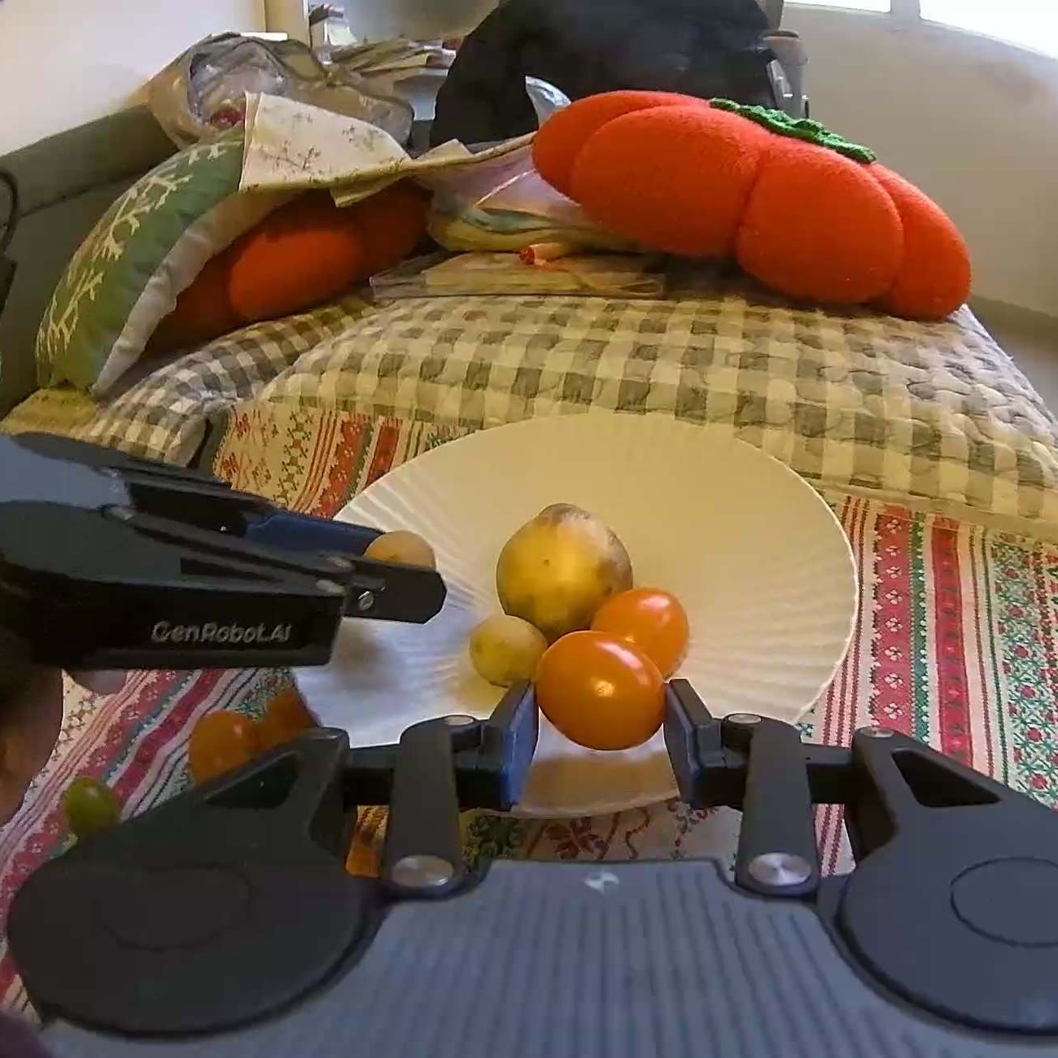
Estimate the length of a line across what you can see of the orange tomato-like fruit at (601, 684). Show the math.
Physical span: about 2.7 cm
Endpoints: (582, 747), (617, 638)
Span in pixels = sqrt((617 - 582)^2 + (747 - 638)^2) = 114 px
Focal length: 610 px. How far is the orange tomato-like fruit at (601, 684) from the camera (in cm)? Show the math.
Distance from the camera = focal length * physical span / span in pixels = 610 * 2.7 / 114 = 14.4 cm
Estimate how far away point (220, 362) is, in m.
0.404
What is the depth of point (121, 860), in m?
0.045
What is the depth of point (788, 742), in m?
0.089
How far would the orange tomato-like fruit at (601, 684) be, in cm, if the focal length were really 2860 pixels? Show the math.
Distance from the camera = focal length * physical span / span in pixels = 2860 * 2.7 / 114 = 67.7 cm
